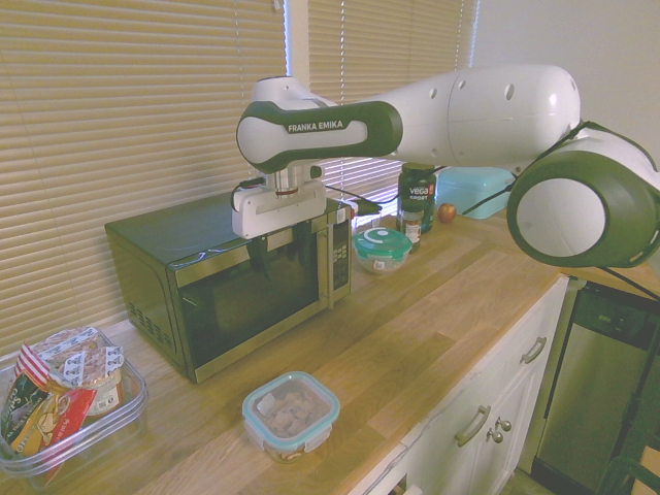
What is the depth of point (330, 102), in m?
0.63
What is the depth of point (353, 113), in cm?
47.3
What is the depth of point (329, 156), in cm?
51.2
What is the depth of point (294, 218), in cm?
76.7
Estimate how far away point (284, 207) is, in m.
0.74
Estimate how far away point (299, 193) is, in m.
0.76
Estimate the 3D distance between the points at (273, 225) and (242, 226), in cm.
6.5
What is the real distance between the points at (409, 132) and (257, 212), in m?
0.33
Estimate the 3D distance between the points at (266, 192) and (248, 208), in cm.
4.5
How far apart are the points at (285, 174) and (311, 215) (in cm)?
12.6
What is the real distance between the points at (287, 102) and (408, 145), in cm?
20.8
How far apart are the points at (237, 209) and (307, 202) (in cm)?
14.8
